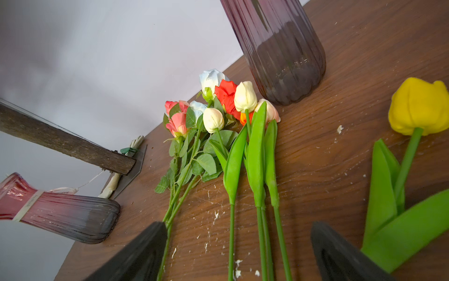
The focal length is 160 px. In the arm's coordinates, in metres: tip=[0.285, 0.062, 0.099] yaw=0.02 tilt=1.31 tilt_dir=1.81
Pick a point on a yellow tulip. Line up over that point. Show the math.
Yellow tulip: pixel (418, 107)
Where the gripper would land: (297, 258)
Offset right in the image ≈ 0.129 m
Offset up in the image ≈ 0.075 m
Image right, in the arm's axes = (cos(yaw), sin(yaw)) = (cos(0.02), sin(0.02)) = (1.000, 0.020)
Image up, in the arm's axes = (-sin(yaw), cos(yaw)) = (-0.020, 1.000)
Move = offset right × image right + offset up × image up = 0.129 × (1.000, 0.020) + 0.075 × (-0.020, 1.000) = (0.128, 0.078) m
New position = tip + move = (0.285, 0.062) + (0.128, 0.078) = (0.413, 0.140) m
Length of the move = √(0.128² + 0.078²) = 0.150 m
Lined up before the move (within 0.02 m)? 0.150 ≥ 0.02, so no
